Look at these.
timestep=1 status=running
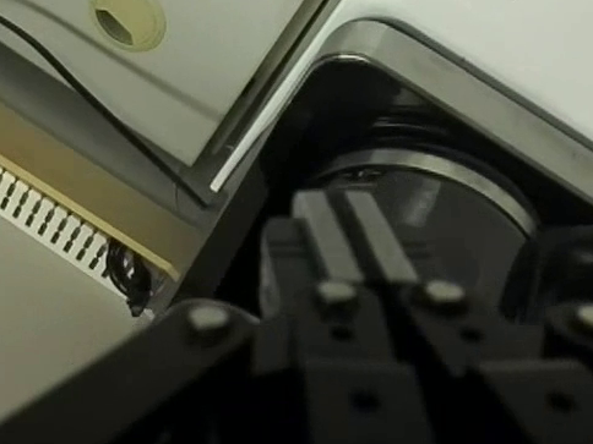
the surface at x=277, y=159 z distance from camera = 53.3 cm
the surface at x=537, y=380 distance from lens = 10.8 cm
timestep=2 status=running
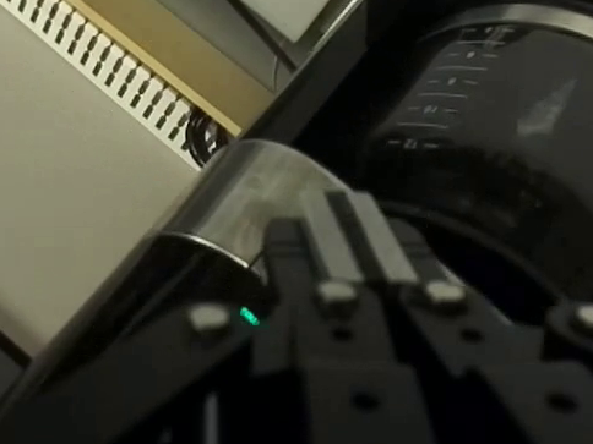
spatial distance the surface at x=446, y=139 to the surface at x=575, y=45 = 7.5 cm
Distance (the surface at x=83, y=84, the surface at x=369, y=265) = 58.8 cm
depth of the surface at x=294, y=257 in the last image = 15.6 cm
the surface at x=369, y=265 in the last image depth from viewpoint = 14.6 cm
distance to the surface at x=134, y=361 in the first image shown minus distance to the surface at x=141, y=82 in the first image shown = -72.7 cm
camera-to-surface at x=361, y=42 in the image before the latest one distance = 49.8 cm
